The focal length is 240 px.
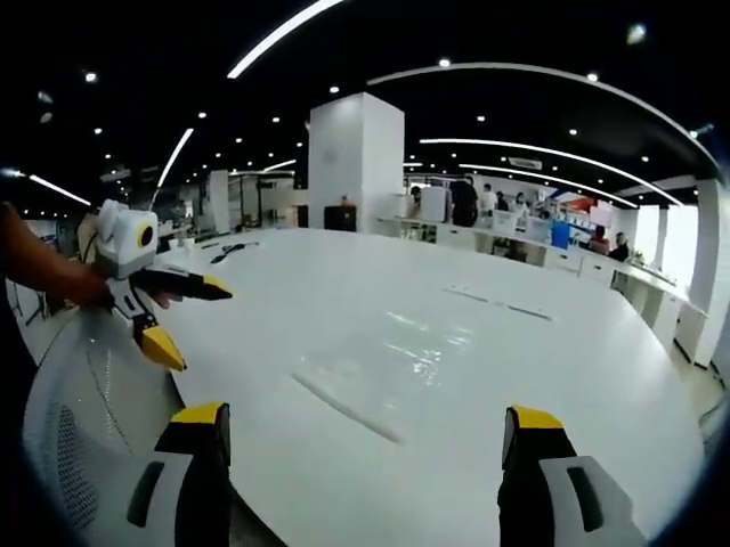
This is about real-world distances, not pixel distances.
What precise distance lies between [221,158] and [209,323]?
616.3 centimetres

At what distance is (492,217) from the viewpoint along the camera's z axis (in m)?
2.092

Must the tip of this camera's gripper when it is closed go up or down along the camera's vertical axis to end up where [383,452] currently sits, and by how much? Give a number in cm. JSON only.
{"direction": "down", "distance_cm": 9.1}

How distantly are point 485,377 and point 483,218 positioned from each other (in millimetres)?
2439

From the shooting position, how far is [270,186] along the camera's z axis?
532.3cm

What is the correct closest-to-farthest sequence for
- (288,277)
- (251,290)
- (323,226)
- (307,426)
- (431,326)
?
(307,426) → (431,326) → (251,290) → (288,277) → (323,226)

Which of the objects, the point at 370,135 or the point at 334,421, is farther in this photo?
the point at 370,135

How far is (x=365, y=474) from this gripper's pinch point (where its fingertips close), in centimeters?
10.6

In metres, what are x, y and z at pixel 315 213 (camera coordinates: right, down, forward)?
(-0.681, -1.058, 3.042)

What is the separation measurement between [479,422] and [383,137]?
3.180 meters

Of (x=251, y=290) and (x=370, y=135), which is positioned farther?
(x=370, y=135)

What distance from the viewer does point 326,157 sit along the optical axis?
2704mm

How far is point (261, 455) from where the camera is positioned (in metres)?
0.169

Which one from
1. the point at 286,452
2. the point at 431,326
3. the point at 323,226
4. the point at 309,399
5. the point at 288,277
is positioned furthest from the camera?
the point at 323,226

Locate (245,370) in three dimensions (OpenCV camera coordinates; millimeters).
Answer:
(-160, 104, 279)

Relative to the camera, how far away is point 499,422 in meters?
0.205

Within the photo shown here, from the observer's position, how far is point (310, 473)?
0.159 m

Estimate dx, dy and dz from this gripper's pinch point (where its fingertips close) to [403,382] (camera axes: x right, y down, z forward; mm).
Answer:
(34, 54, 149)

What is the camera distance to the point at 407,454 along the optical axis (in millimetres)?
182

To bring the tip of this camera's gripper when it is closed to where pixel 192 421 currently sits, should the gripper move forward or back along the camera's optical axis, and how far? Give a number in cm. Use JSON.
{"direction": "back", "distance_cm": 5.9}

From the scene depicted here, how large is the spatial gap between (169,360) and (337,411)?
172 mm

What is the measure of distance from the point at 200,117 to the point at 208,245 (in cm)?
328.0

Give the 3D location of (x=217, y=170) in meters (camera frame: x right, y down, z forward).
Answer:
(-3.754, -3.089, 4.620)

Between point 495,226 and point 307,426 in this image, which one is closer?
point 307,426

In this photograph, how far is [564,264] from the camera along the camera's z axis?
5.547 feet

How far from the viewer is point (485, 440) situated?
0.187m

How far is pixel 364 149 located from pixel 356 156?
0.125 meters
